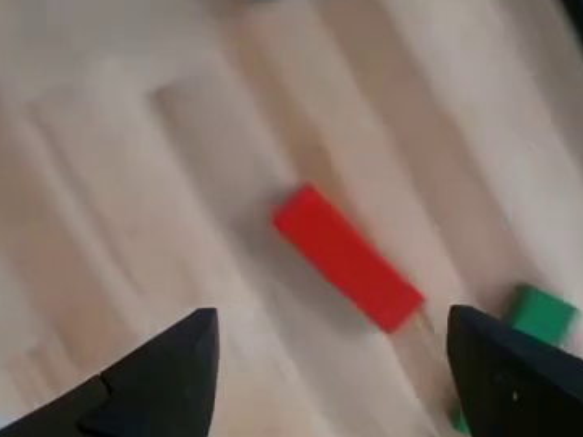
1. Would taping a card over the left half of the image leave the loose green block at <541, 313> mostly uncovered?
Yes.
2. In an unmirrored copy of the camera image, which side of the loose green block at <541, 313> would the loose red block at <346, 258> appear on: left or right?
Left.
